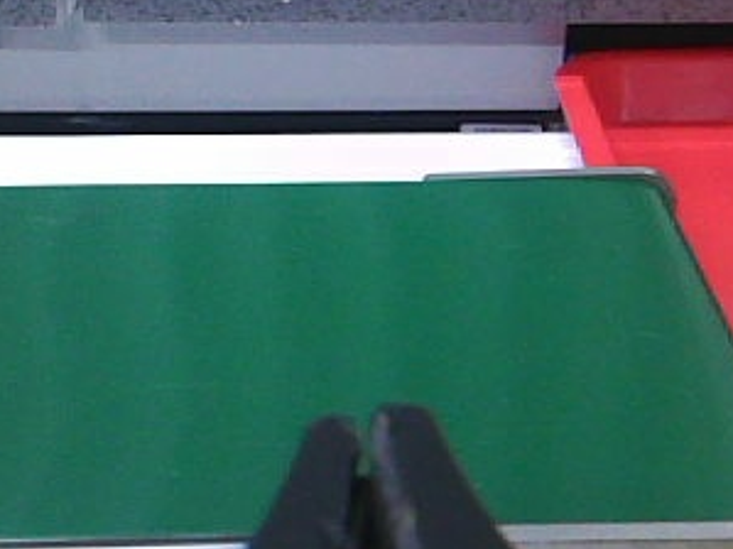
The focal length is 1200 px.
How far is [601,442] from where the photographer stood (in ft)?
0.916

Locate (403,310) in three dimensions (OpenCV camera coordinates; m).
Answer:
(0.010, 0.009, 0.322)

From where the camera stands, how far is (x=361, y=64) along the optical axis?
0.549 m

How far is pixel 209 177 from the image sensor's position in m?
0.529

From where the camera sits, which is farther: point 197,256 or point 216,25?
point 216,25

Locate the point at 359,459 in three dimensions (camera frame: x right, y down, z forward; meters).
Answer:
(-0.001, 0.016, 0.105)

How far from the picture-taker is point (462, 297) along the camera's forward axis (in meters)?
0.328

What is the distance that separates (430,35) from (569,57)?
0.065 m

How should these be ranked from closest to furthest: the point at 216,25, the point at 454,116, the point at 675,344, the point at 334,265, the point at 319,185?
the point at 675,344 → the point at 334,265 → the point at 319,185 → the point at 216,25 → the point at 454,116

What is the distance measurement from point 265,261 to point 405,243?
1.61 inches

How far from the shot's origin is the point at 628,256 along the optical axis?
1.131ft

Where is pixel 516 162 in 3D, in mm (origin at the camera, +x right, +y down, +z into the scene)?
(67, -50, 538)

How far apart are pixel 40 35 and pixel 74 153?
0.055m

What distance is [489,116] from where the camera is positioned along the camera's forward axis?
1.864 feet

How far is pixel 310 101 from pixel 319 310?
0.257 m

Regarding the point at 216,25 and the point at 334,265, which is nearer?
the point at 334,265

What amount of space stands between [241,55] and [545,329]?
27.8 cm

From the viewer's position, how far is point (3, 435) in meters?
0.281

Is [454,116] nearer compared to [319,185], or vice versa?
[319,185]

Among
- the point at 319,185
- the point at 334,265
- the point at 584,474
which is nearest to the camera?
the point at 584,474

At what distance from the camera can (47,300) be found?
0.326 m

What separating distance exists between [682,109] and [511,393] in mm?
300

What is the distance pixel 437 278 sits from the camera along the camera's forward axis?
336 millimetres
